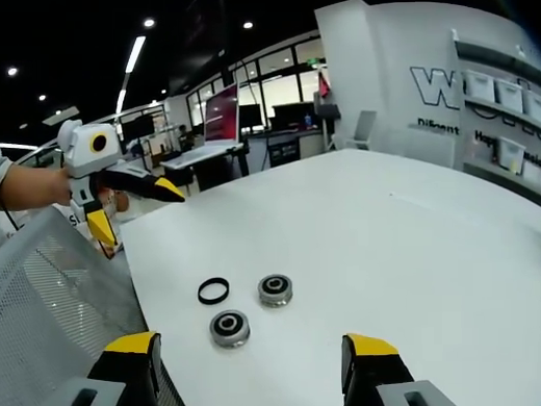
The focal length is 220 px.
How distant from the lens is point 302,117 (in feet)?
8.777

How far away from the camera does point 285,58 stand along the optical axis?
3.149m

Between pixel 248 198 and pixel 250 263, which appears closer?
pixel 250 263

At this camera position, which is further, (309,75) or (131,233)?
(309,75)

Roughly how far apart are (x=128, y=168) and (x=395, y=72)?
2.192 metres

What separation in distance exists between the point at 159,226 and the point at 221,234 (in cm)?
18.3

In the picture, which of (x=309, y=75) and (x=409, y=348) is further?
(x=309, y=75)

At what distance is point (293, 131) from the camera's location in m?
2.149

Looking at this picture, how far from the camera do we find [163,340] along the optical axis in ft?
0.639

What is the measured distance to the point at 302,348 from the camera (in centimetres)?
18.2

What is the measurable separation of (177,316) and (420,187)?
0.633m

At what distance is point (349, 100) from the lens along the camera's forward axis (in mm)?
2065

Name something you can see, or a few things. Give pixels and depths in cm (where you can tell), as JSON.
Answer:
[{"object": "ring", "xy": [213, 292]}, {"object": "wheels", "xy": [229, 327], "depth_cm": 19.5}]

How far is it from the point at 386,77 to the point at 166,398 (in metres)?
2.358

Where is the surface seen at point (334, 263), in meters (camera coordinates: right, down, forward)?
(0.091, 0.084, 0.295)

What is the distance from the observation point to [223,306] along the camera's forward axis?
0.243m

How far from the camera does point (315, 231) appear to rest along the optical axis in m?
0.377

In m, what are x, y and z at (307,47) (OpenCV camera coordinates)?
(0.621, -2.430, 2.790)
